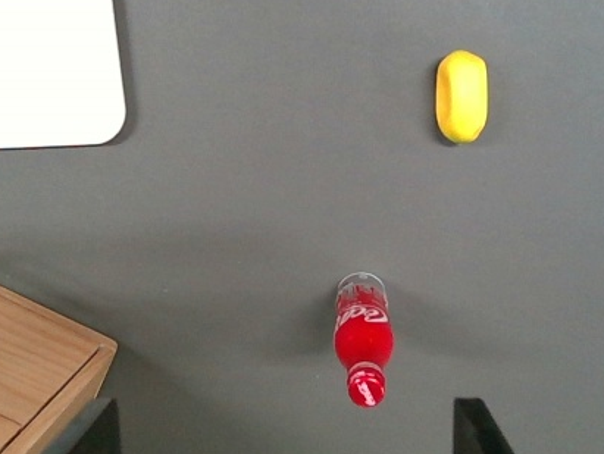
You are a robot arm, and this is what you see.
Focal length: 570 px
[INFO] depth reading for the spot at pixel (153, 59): 54.8 cm
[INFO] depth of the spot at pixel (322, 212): 57.7 cm
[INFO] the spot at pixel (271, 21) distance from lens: 53.1 cm
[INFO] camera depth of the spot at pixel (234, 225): 58.7 cm
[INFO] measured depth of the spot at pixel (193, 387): 64.0 cm
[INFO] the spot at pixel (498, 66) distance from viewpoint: 52.8 cm
